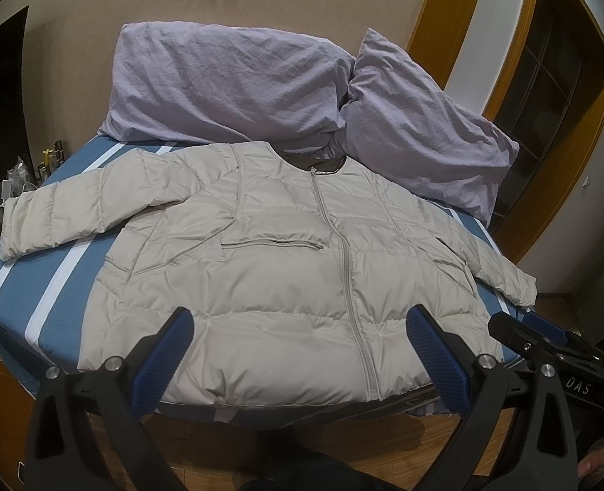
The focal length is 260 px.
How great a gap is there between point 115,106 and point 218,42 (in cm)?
30.1

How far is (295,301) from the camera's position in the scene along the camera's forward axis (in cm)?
26.3

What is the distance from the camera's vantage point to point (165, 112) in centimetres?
46.9

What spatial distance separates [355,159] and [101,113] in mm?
854

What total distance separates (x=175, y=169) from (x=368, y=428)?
1.073 meters

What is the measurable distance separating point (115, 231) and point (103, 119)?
650 mm

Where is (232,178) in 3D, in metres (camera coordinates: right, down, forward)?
(-0.126, -0.121, 0.442)

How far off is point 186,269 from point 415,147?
58.0cm

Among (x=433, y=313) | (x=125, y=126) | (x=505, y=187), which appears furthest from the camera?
(x=505, y=187)

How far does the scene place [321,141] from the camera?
61.0cm

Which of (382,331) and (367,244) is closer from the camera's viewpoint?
(382,331)

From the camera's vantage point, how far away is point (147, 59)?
40.1 centimetres

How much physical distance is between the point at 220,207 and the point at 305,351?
239 mm

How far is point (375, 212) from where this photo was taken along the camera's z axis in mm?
479

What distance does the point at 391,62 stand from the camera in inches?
19.13

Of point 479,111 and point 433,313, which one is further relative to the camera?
point 479,111

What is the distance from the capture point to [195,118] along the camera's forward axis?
0.490 m

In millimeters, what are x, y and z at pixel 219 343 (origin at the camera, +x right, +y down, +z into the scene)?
(-74, 88, 211)

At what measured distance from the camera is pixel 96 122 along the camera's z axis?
1.963 feet

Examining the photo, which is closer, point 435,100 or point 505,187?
point 435,100

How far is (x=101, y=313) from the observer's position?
0.627 feet

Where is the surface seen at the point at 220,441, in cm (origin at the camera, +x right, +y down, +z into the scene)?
(-27.1, 65.8, 63.7)

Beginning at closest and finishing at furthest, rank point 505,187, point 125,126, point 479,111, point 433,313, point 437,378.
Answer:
point 437,378
point 433,313
point 125,126
point 479,111
point 505,187
